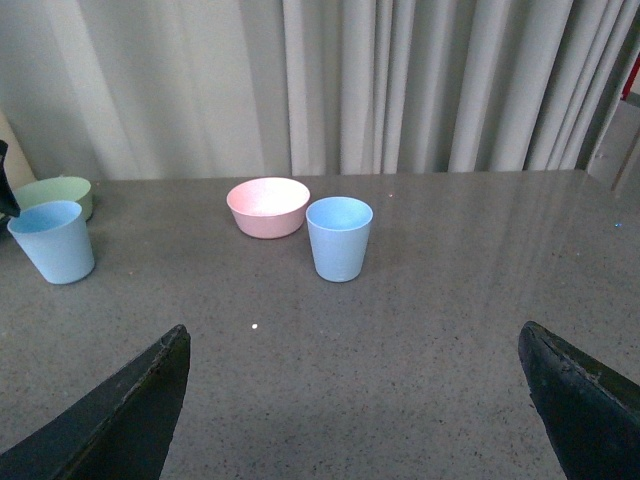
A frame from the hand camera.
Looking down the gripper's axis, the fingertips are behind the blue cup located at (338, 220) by 37cm.
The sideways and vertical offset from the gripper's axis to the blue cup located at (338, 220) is 1cm right and 15cm down.
